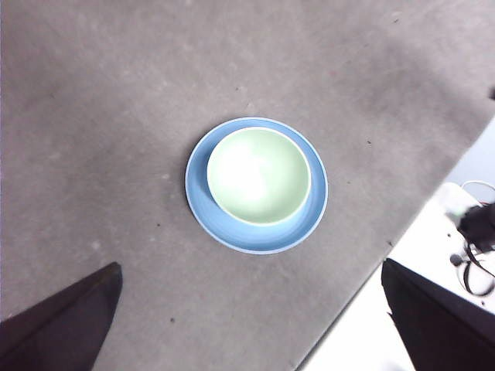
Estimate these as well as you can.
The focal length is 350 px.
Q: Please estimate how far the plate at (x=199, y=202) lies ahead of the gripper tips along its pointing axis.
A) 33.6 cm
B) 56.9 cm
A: A)
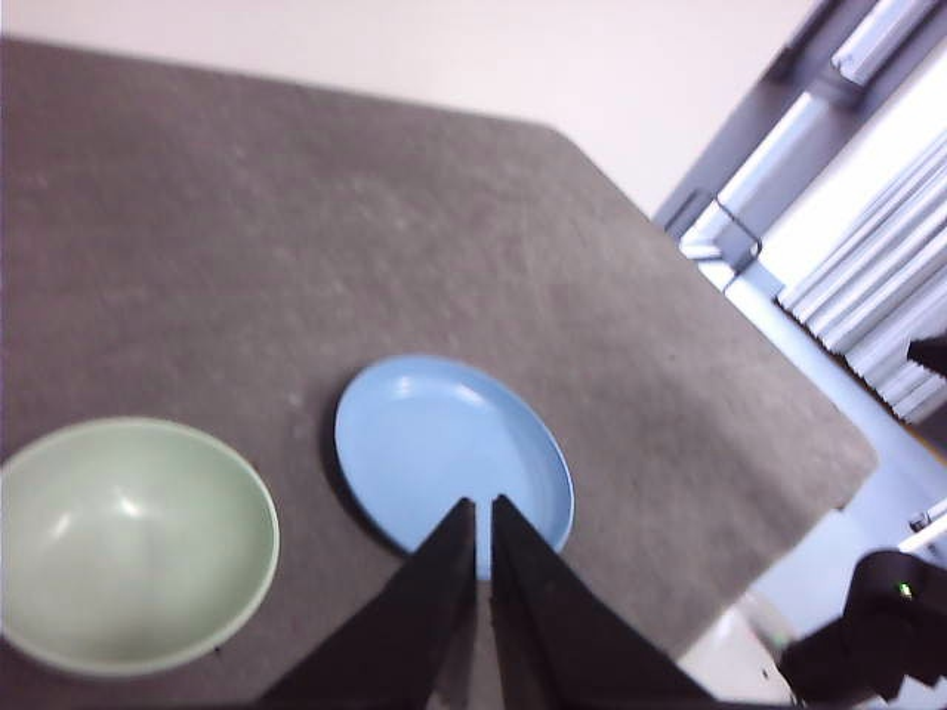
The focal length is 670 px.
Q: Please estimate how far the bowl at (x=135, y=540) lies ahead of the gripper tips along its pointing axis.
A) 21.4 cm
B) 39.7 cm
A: A)
